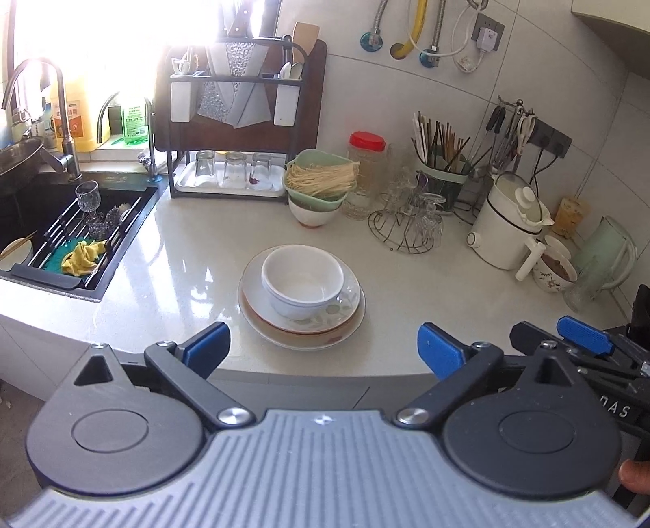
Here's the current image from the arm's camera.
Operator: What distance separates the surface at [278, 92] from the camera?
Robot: The camera is 55.3cm from the surface at [278, 92].
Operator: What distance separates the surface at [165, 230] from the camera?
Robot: The camera is 57.4cm from the surface at [165, 230].
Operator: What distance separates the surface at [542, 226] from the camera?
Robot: The camera is 60.3cm from the surface at [542, 226].
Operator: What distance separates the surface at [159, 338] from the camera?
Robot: The camera is 39.6cm from the surface at [159, 338].
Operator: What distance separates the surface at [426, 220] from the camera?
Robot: The camera is 63.1cm from the surface at [426, 220].
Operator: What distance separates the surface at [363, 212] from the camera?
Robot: The camera is 71.5cm from the surface at [363, 212].
